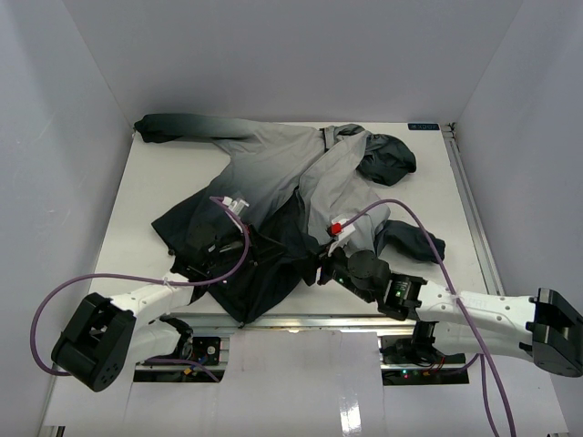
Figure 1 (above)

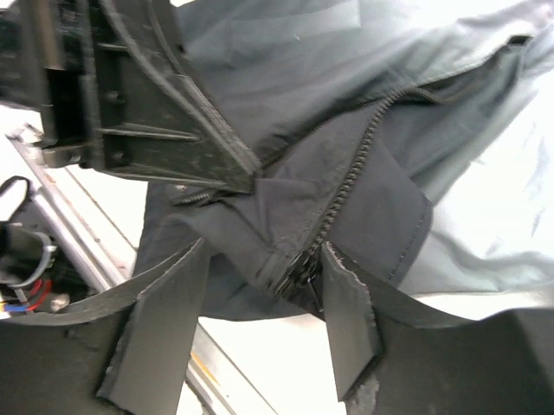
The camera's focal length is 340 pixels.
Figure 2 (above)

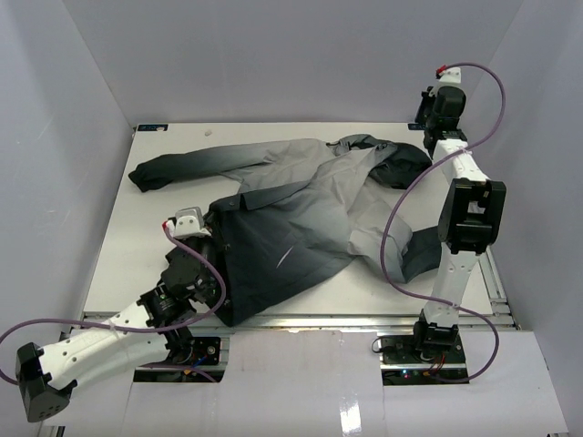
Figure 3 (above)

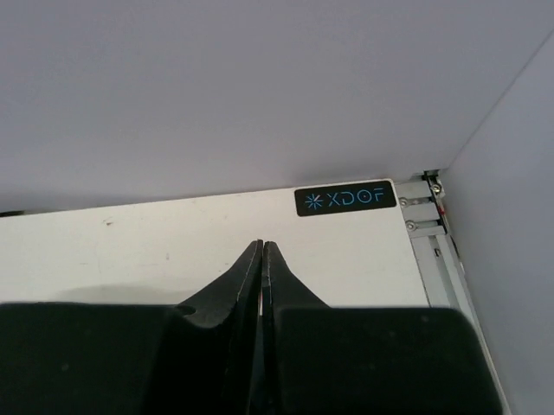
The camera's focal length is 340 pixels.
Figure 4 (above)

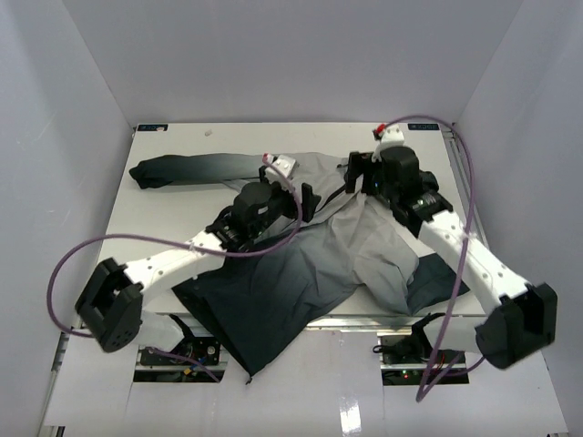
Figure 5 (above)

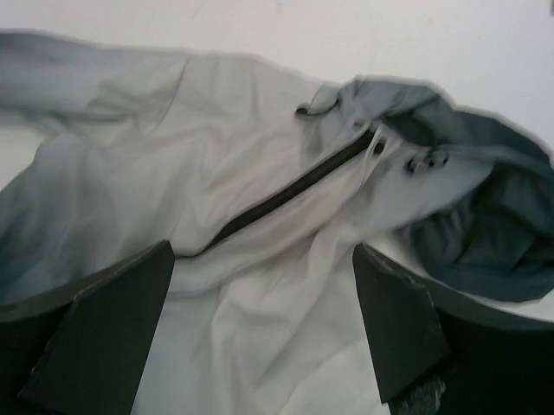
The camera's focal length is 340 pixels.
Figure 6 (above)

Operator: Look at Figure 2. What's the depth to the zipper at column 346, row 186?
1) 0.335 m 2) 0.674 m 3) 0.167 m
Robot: 3)
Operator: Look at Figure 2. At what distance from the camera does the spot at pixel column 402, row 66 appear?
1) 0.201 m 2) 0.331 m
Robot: 2)
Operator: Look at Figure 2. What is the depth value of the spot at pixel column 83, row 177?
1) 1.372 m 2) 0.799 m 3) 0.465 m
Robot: 3)
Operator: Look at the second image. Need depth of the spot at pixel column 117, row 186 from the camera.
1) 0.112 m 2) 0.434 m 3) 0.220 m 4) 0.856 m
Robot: 2)
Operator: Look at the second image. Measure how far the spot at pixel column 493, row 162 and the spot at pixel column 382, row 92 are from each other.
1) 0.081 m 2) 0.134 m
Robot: 2)
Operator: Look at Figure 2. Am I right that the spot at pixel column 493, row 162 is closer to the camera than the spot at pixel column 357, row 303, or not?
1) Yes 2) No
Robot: 2)
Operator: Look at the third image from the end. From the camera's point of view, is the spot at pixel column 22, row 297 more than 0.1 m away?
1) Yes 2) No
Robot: 1)
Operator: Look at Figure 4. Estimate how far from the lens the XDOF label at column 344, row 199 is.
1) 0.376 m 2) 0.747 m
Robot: 1)
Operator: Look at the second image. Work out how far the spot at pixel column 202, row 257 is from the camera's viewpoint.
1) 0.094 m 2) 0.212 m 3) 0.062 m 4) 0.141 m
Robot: 4)
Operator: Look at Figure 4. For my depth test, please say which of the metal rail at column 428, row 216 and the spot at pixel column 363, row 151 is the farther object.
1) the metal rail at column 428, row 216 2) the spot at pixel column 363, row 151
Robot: 1)
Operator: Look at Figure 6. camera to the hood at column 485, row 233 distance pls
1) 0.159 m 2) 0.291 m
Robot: 2)
